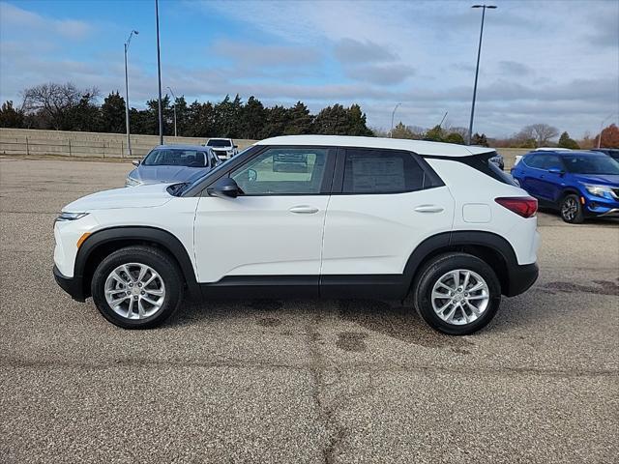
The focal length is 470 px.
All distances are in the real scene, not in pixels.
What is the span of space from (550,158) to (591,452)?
10.9 meters

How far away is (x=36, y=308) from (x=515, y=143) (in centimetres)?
7024

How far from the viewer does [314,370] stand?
11.7ft

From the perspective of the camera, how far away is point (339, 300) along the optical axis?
202 inches

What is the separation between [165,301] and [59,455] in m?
1.67

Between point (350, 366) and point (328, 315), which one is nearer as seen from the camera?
point (350, 366)

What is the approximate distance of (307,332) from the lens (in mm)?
4285

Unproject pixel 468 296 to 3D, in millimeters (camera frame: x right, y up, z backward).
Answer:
(1426, -577, -4227)

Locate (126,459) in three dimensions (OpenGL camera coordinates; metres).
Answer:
(-0.98, -1.22, -2.53)

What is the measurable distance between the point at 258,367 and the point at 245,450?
96cm

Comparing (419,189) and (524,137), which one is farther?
(524,137)

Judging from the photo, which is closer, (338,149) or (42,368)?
(42,368)

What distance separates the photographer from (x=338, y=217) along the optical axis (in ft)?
13.3

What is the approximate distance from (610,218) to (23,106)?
7601 centimetres

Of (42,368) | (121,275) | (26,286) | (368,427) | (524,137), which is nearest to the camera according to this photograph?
(368,427)

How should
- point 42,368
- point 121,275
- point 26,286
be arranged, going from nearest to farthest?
point 42,368
point 121,275
point 26,286

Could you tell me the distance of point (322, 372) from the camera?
355 centimetres

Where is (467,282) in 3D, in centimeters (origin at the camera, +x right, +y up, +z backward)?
(141, -45, -422)

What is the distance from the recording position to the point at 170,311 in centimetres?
415

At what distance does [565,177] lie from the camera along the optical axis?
37.0ft

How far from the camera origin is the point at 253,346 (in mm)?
3943

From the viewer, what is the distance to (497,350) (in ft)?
13.3

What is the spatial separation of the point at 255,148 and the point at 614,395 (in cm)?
338
